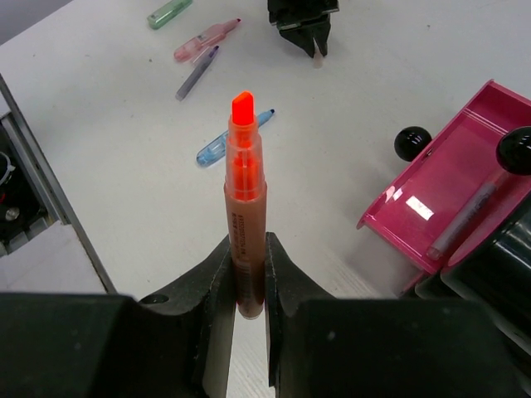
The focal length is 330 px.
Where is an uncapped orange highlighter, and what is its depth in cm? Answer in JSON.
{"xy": [246, 191], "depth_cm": 8.8}
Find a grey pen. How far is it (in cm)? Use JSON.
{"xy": [464, 222], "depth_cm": 25.8}
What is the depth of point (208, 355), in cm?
6.8
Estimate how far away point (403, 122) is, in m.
0.394
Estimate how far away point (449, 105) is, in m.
0.393
